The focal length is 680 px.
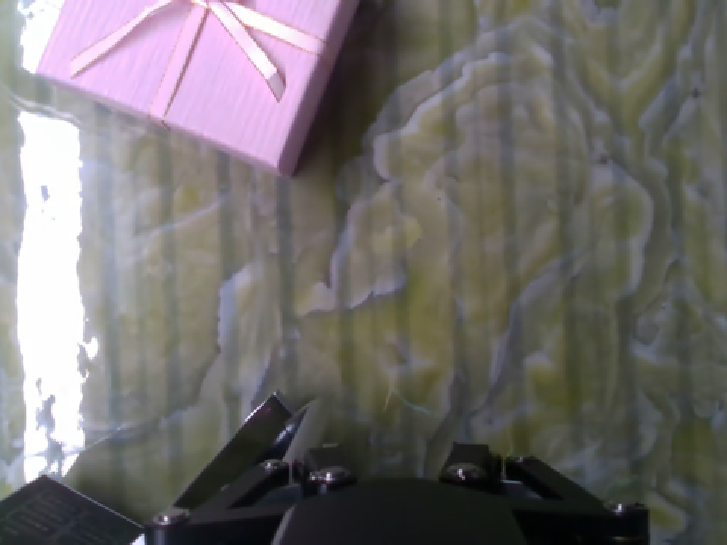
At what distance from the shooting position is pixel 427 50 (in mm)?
484

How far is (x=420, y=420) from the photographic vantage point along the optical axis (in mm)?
483

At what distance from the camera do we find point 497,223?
482 mm

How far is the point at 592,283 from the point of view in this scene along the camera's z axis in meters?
0.48

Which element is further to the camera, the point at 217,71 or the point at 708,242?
the point at 708,242

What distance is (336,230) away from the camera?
485 millimetres

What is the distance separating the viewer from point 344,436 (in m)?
0.48

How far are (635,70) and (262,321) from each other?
32.0cm

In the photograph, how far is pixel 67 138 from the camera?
1.609ft

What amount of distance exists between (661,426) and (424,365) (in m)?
0.17

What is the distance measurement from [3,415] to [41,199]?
150mm

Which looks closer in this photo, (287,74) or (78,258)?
(287,74)

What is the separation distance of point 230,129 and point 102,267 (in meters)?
0.15

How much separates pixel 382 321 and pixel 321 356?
0.05 metres

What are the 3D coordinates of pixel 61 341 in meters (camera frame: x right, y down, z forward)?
(-0.207, 0.047, 0.489)

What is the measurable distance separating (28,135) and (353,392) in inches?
11.28

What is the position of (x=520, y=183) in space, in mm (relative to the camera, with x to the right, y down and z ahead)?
(112, -63, 482)

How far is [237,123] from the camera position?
1.338 feet

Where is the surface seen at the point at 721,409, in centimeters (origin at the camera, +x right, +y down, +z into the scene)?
(25.6, 9.8, 47.6)

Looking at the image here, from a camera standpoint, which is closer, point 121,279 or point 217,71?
point 217,71

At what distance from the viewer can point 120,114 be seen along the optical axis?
1.606ft
